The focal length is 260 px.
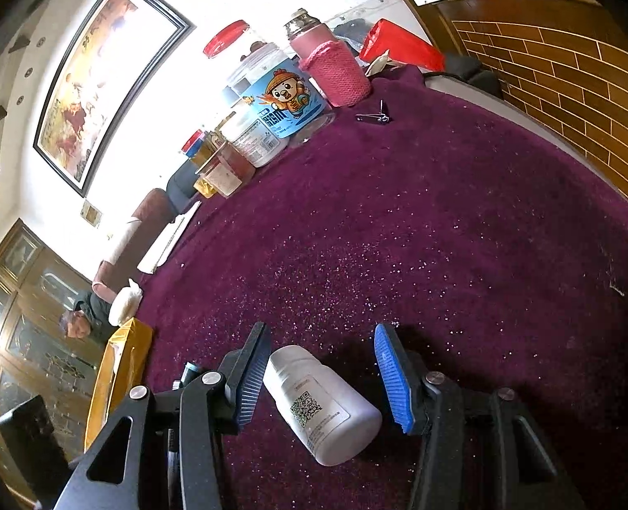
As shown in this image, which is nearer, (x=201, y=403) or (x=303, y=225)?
(x=201, y=403)

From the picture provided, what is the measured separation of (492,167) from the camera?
10.5cm

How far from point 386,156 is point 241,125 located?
0.936 ft

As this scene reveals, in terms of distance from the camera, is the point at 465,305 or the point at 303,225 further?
the point at 303,225

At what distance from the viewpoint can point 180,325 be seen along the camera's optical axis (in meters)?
0.288

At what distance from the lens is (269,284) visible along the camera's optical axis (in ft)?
0.702

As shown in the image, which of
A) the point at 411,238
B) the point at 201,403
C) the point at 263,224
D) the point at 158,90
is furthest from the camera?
the point at 158,90

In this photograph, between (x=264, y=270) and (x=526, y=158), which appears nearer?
(x=526, y=158)

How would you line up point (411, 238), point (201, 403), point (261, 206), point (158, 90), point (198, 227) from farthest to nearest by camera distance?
point (158, 90), point (198, 227), point (261, 206), point (411, 238), point (201, 403)

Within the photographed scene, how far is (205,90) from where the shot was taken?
53.25 inches

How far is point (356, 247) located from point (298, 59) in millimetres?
327

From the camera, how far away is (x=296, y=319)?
6.66 inches

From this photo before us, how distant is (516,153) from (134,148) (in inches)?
90.12

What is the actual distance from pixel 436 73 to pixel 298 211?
269 millimetres

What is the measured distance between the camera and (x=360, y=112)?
0.295 metres

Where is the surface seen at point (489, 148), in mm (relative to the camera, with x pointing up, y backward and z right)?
(57, -102, 91)

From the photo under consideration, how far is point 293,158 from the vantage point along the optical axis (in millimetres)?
362

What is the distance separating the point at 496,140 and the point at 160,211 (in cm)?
206.5

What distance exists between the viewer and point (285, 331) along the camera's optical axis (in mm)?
169

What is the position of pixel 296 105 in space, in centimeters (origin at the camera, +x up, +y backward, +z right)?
(21.7, -32.5, -2.7)

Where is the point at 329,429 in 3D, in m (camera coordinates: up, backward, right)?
(-0.062, -0.075, 0.005)

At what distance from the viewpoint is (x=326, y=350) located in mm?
140

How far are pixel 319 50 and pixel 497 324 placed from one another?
38.5cm
